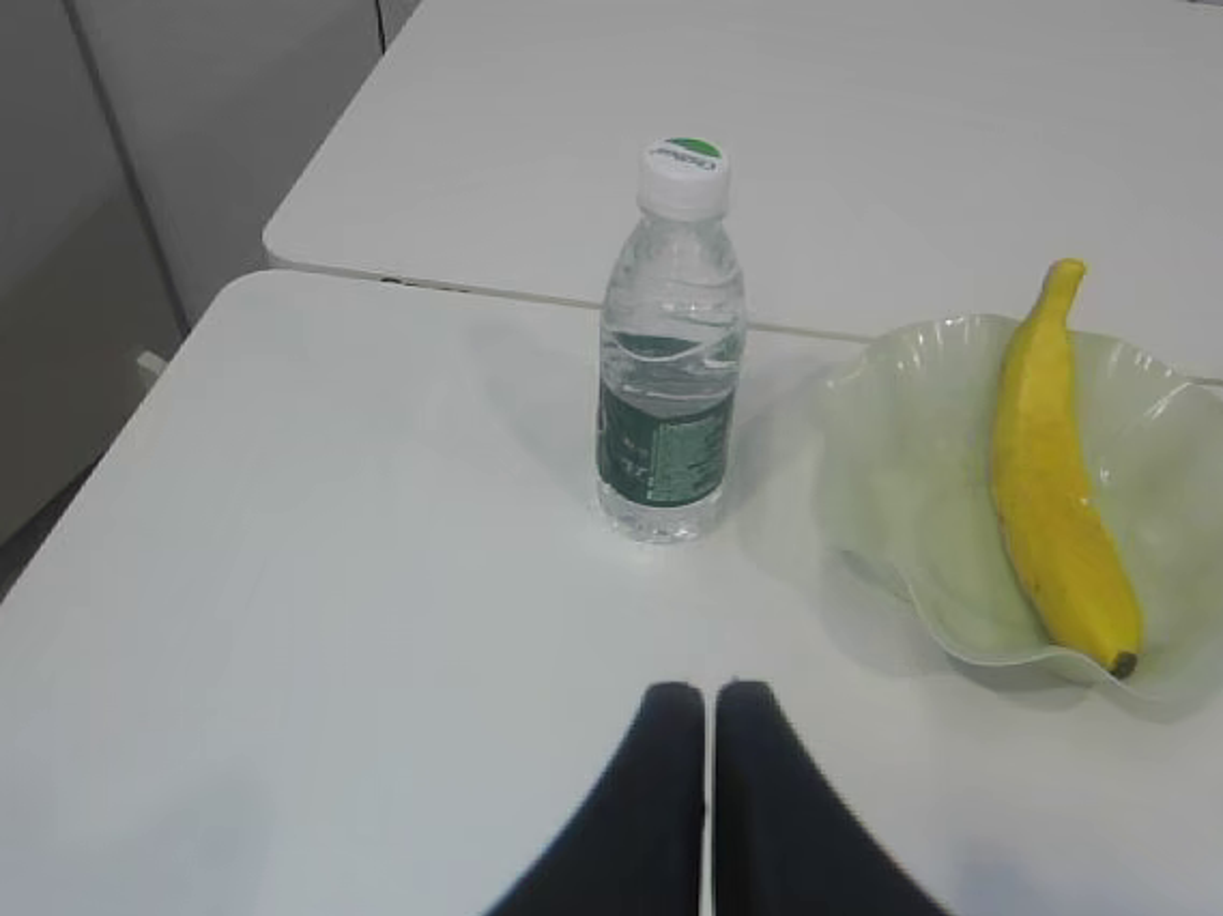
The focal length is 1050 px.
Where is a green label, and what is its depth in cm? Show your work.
Pixel: (660, 463)
Opposite edges: (598, 443), (724, 454)
Size in the image = √((724 − 598)² + (454 − 443)²) = 126 px
True size ≈ 5.3 cm
Distance from the camera = focal length × true size / size in the image = 1050 × 5.3 / 126 = 44.2 cm
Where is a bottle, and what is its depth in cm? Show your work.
Pixel: (675, 291)
Opposite edges: (600, 337), (742, 342)
Size in the image = √((742 − 600)² + (342 − 337)²) = 142 px
True size ≈ 5.5 cm
Distance from the camera = focal length × true size / size in the image = 1050 × 5.5 / 142 = 40.7 cm
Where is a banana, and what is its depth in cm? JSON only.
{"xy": [1058, 542], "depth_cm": 44.2}
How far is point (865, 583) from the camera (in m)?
0.467
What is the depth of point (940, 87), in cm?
82.7
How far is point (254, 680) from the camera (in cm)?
41.0
